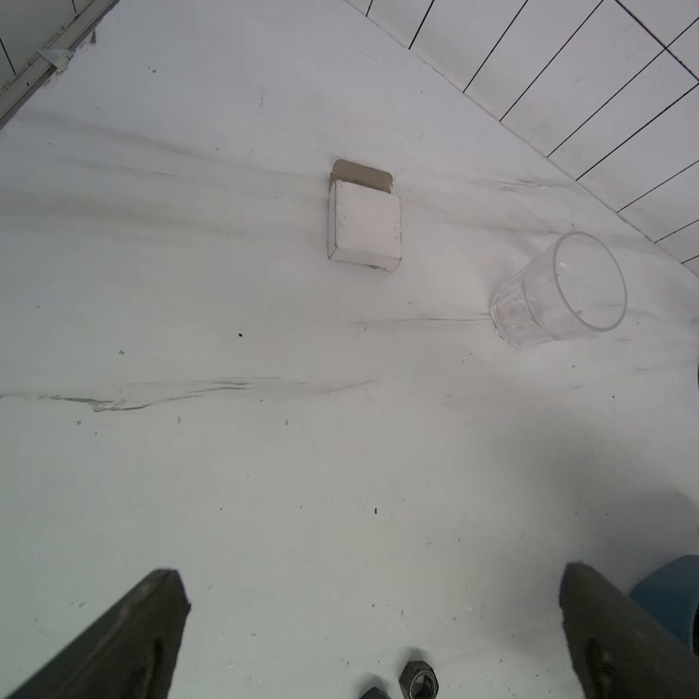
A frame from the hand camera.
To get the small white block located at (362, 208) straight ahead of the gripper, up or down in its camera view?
up

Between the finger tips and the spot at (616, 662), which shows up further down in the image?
the spot at (616, 662)

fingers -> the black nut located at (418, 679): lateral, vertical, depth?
right: 1.7 inches; down: 9.2 inches; forward: 3.7 inches

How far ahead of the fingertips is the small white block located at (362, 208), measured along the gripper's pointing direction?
~11.7 inches

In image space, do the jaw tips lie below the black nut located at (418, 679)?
no

